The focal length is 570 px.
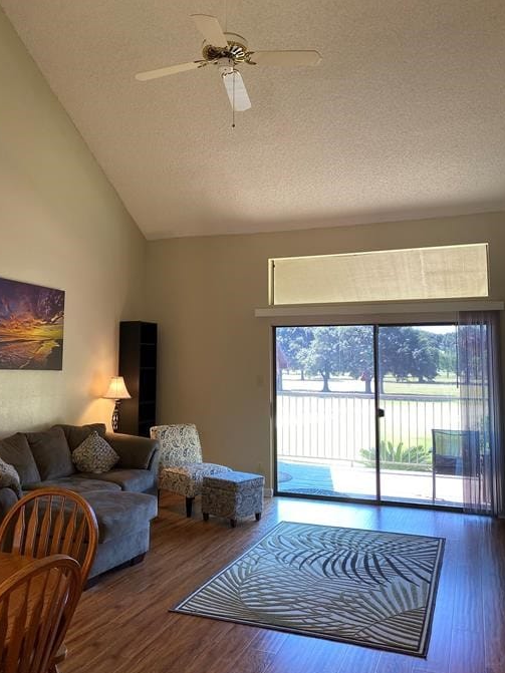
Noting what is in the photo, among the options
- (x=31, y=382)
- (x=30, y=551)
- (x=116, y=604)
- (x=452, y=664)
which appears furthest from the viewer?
(x=31, y=382)

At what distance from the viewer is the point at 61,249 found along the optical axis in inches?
239

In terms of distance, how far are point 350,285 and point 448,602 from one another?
151 inches

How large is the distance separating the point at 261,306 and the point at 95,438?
259cm

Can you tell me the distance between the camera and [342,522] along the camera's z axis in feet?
19.0

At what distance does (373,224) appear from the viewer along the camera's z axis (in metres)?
6.69

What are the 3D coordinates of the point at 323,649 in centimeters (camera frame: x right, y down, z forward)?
(39, 172, 318)

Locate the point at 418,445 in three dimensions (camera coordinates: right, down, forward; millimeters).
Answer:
(1867, 1231, 6480)

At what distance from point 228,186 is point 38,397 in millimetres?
3152

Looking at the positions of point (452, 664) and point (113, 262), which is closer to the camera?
point (452, 664)

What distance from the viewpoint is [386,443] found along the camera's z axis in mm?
6596

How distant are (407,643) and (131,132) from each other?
5346 mm

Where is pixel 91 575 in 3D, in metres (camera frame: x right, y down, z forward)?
(-1.12, 1.66, 3.98)

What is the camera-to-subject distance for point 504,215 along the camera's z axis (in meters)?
6.20

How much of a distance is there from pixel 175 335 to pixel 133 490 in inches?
101

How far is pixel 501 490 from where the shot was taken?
600cm

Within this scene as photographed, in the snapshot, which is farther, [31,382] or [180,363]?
[180,363]

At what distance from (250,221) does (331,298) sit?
1.40 m

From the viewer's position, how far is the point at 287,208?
6749 mm

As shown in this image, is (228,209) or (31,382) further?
(228,209)

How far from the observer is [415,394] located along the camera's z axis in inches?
256

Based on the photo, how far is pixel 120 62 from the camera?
209 inches

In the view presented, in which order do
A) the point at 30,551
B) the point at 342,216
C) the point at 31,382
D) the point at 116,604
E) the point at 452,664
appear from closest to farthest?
the point at 30,551
the point at 452,664
the point at 116,604
the point at 31,382
the point at 342,216
